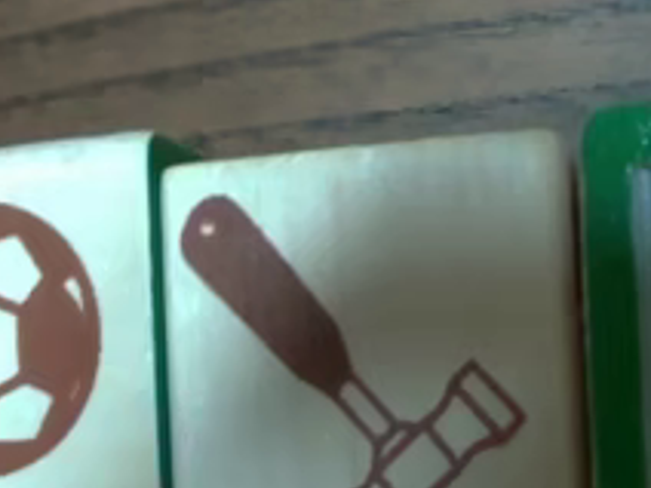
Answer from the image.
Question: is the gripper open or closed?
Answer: can't tell, no gripper is visible

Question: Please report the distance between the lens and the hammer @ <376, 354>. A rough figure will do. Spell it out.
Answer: three inches

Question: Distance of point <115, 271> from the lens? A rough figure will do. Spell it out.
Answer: three inches

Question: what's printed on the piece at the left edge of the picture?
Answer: it's a reddish-brown soccer ball, partly cut off by the edge.

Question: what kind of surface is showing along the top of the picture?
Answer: it's a brown surface with a wood grain look and dark streaks.

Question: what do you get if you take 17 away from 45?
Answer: 45 minus 17 is 28.

